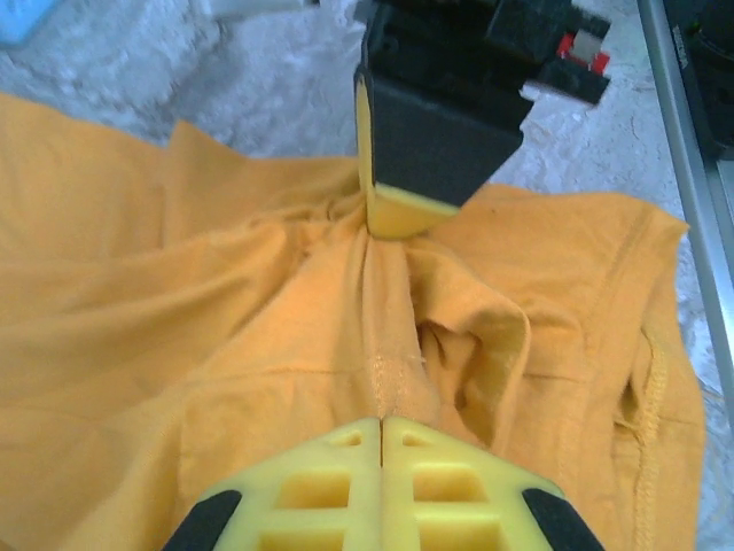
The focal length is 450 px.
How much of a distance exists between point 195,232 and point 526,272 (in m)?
0.156

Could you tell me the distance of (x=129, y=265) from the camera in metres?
0.187

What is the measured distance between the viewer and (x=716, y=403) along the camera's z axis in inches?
7.78

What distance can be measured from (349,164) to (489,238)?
9.2cm

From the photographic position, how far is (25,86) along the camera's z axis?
31.2cm

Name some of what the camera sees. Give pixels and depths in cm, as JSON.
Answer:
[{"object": "t-shirt", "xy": [231, 310], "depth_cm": 17.8}]

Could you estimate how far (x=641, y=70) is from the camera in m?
0.304

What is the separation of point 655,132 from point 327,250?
232 millimetres

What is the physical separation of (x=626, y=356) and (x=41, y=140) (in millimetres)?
354

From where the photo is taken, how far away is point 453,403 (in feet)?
0.578

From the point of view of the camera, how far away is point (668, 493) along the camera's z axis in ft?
0.576

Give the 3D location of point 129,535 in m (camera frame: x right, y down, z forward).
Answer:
(-0.069, 0.074, 0.127)

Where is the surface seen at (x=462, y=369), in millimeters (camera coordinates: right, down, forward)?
(36, 37, 178)

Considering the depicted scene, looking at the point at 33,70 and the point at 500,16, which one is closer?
the point at 500,16

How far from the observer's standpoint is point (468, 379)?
176 mm

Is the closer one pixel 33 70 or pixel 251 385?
pixel 251 385

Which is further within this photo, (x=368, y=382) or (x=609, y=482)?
(x=609, y=482)

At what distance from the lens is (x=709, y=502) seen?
180 millimetres
